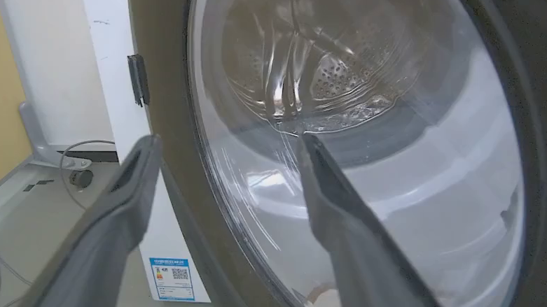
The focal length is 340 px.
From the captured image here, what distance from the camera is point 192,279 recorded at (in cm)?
59.9

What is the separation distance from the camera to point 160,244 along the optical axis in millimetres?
557

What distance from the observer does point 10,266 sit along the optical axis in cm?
73.1

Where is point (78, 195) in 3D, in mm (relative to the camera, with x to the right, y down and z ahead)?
(-570, 126, 951)

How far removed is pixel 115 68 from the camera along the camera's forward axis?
40.2cm

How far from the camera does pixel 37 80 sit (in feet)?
3.081

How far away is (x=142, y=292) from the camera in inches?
26.95

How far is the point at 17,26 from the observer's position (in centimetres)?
85.4

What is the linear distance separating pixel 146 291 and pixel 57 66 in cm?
69.4

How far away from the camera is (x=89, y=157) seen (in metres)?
1.052

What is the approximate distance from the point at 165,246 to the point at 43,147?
0.722 m

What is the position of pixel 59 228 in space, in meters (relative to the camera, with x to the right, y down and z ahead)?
(-0.549, 0.196, 0.836)

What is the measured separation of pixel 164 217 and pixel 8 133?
697 millimetres

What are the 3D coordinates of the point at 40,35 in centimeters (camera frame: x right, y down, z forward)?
(-66.1, -33.3, 87.1)

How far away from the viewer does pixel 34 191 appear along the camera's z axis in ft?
3.194

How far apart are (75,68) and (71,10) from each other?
166 millimetres
